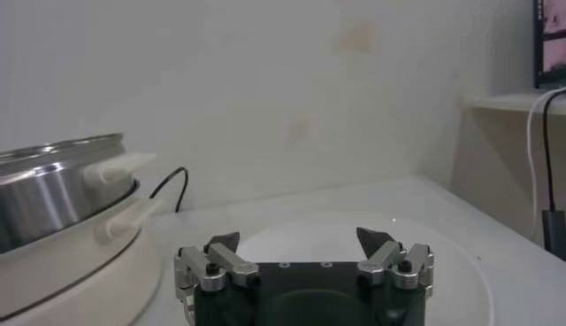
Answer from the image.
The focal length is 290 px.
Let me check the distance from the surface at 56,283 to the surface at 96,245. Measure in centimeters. 4.6 cm
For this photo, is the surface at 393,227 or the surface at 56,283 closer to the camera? the surface at 56,283
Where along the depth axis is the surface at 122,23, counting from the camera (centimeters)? 58.5 cm
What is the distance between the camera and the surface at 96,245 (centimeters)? 30.8 cm
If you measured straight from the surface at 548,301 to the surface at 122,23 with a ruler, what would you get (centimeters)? 79.2 cm
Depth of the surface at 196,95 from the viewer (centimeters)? 62.8 cm
